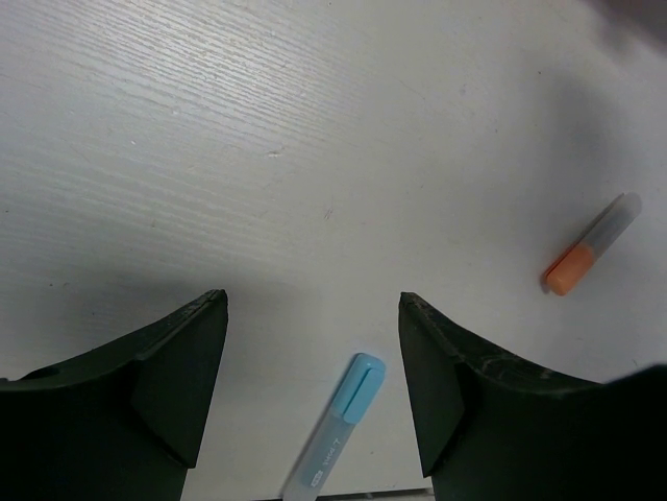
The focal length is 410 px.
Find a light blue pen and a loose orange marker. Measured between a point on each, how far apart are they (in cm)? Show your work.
Light blue pen: pixel (339, 433), depth ≈ 27.7 cm
Loose orange marker: pixel (589, 245), depth ≈ 34.6 cm
Gap in the image plane ≈ 25.2 cm
Depth gap = 34.6 − 27.7 = 6.9 cm
Total distance = √(gap in the image plane² + depth gap²) = √(25.2² + 6.9²) = 26.1 cm
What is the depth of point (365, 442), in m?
0.307
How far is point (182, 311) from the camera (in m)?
0.119
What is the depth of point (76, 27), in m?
0.176
